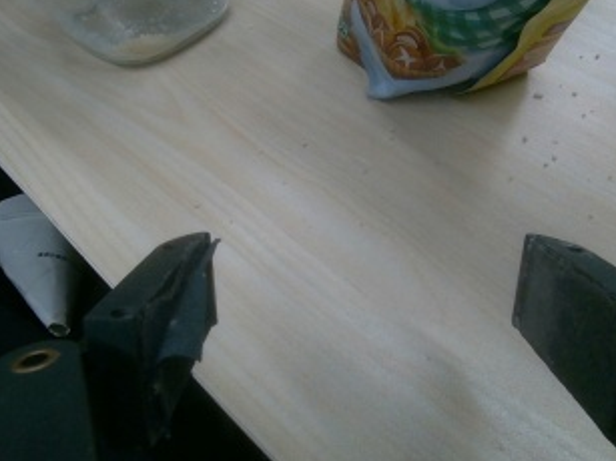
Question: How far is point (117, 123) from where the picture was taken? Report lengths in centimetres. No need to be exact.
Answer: about 19 cm

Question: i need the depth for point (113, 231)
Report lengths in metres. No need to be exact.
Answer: about 0.16 m

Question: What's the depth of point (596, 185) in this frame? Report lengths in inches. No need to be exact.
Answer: about 6 in

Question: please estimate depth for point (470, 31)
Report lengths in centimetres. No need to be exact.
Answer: about 14 cm

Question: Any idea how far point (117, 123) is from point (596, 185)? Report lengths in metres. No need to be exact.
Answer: about 0.19 m

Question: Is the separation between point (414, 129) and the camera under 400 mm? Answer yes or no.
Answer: yes

